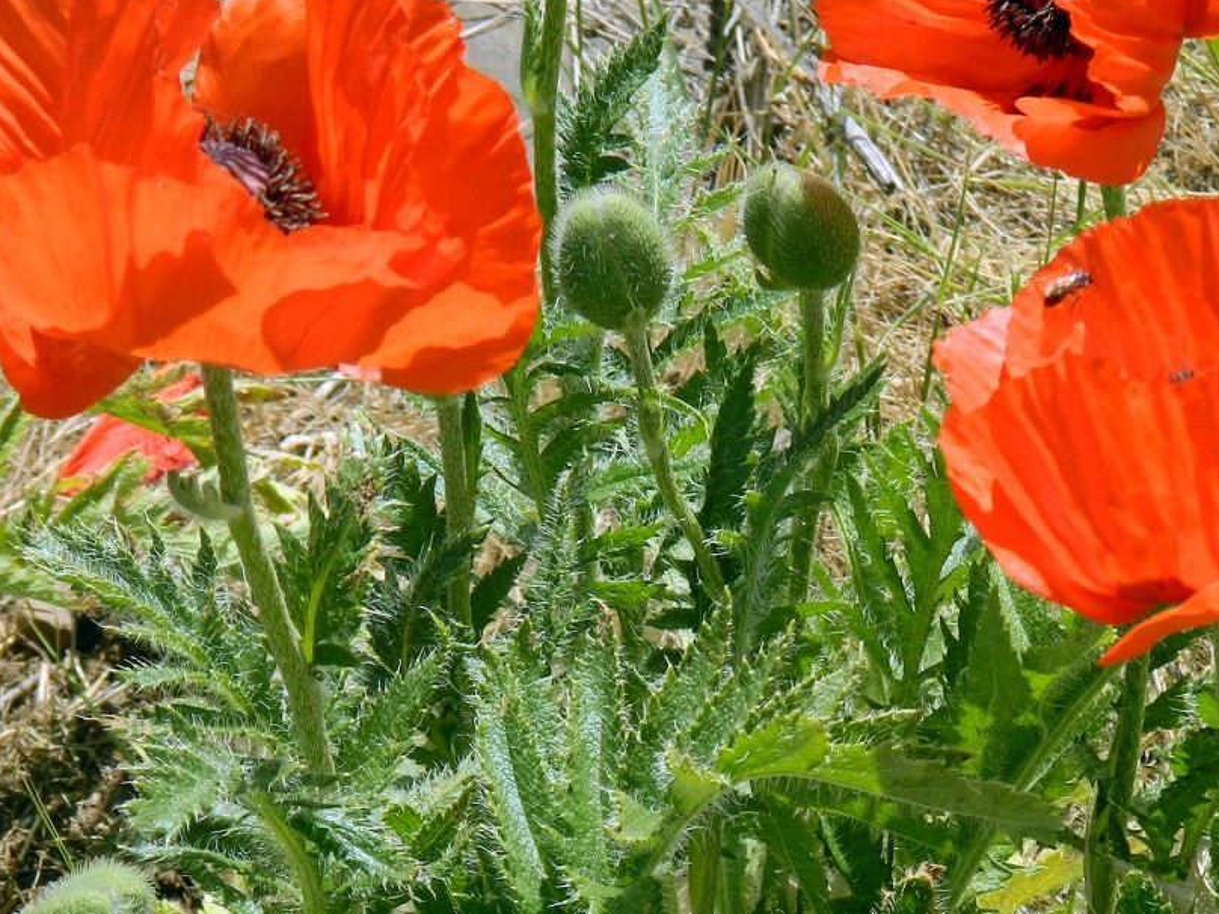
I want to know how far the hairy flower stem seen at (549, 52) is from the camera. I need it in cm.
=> Estimated at 68.0 centimeters.
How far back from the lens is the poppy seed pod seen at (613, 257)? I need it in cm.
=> The camera is 61.7 centimeters from the poppy seed pod seen at (613, 257).
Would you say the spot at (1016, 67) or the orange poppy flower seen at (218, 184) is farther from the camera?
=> That's the spot at (1016, 67).
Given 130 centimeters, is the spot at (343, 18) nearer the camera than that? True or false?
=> True
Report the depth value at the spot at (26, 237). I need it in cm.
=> 50.1 centimeters.
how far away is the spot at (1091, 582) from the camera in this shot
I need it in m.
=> Close to 0.505 meters.
